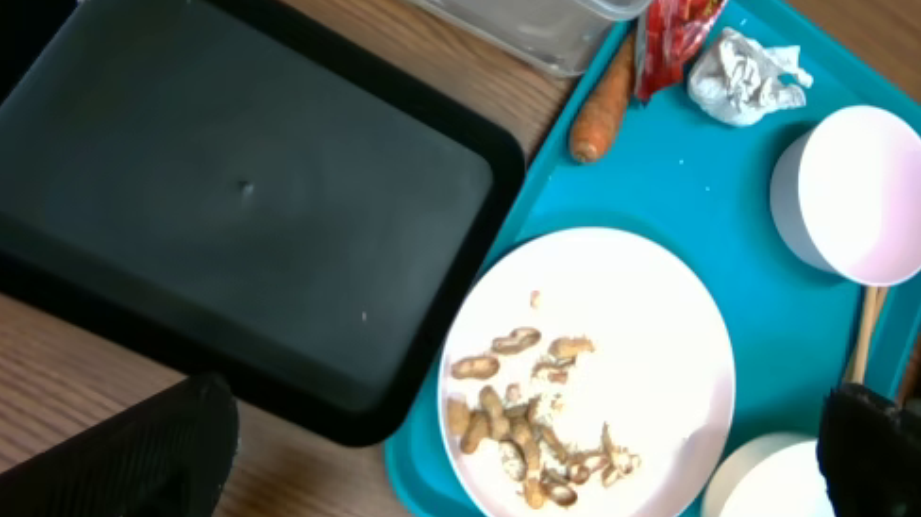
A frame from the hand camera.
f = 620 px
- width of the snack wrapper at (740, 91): 53 millimeters.
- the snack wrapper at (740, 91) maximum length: 76 millimeters.
